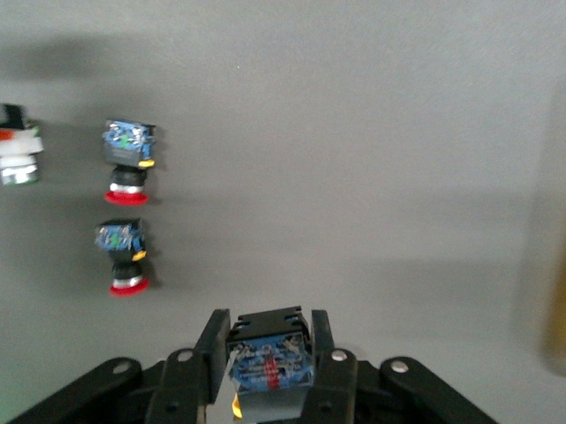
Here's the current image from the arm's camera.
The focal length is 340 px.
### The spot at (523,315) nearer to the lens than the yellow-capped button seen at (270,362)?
no

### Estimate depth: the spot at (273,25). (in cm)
About 29.7 cm.

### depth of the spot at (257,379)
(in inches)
Somewhere near 5.7 in.

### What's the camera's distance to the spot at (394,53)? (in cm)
That's 29.6 cm.

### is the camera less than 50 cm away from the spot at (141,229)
yes

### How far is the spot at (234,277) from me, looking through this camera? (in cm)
It's 37.0 cm away.

